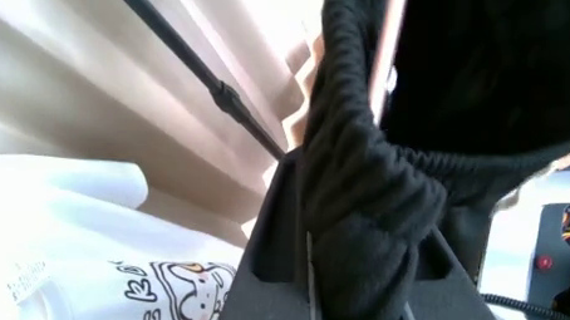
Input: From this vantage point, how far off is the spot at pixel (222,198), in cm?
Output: 113.1 cm
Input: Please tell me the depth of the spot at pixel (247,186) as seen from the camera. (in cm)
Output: 116.6 cm
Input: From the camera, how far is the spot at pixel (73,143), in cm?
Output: 70.9 cm
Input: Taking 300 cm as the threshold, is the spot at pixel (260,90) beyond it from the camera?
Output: No
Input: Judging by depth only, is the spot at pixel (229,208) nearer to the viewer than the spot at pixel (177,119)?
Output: No
